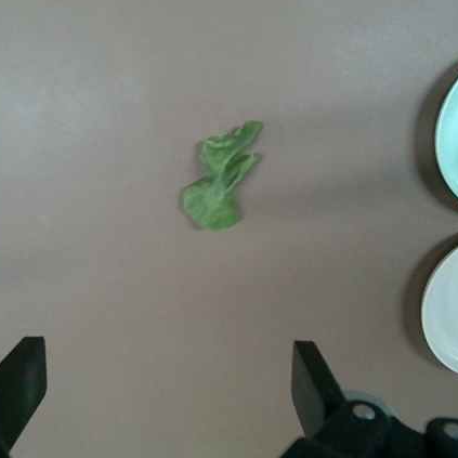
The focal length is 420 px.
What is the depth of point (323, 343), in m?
0.53
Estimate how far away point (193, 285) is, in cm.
51.2
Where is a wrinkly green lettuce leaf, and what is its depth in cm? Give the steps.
Pixel: (208, 197)
Edges: (204, 229), (237, 128)
Size in pixels = √((237 - 204)² + (229 - 128)²) = 106 px
Physical size ≈ 12.0 cm
Distance = focal length × physical size / size in pixels = 420 × 12.0 / 106 = 47.5 cm
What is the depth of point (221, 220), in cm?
47.4
